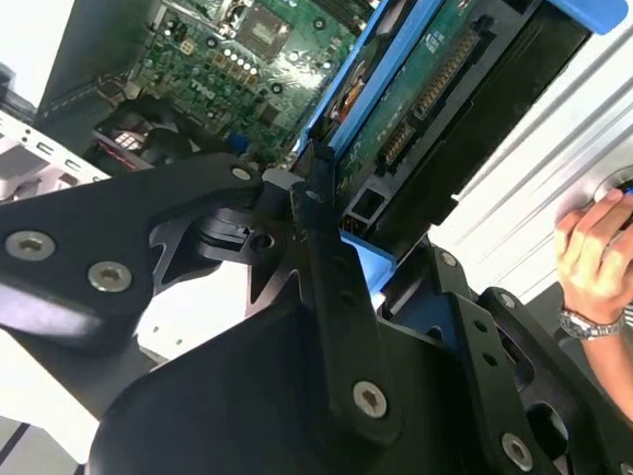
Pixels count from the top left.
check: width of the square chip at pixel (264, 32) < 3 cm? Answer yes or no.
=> No
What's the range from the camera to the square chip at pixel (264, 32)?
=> Roughly 407 mm
